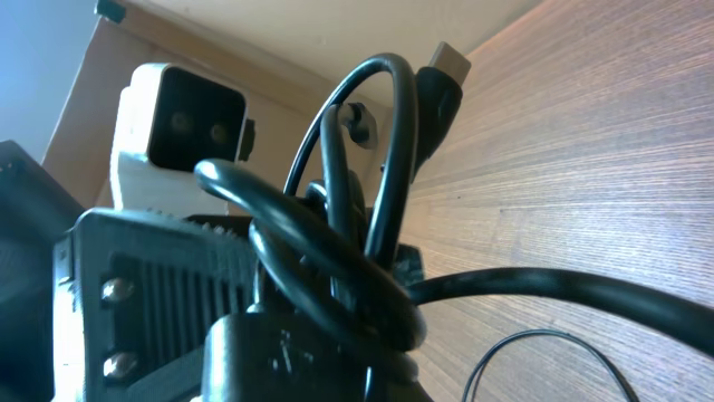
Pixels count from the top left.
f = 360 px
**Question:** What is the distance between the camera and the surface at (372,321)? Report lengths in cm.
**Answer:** Depth: 6.8 centimetres.

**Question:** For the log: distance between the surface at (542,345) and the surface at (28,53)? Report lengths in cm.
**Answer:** Estimated: 121.6 centimetres.

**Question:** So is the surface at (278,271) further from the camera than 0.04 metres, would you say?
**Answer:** yes

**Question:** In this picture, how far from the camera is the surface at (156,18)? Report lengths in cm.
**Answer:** I'd say 88.8 centimetres.

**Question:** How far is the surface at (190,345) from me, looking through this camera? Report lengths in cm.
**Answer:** It's roughly 10.0 centimetres from the lens.

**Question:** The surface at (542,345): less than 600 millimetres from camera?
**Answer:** yes

